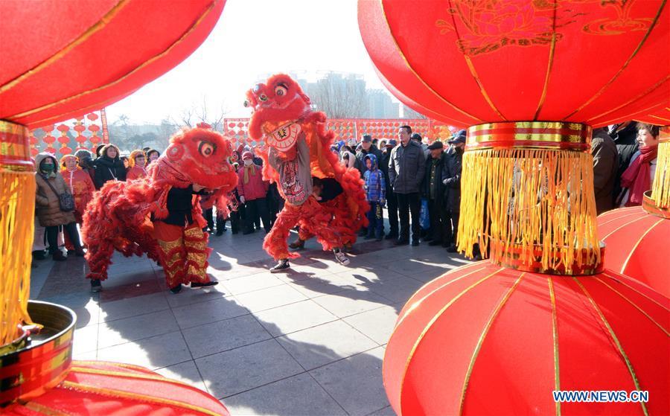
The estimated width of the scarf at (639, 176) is 0.24 meters.
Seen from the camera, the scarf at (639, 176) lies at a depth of 4.02 meters.
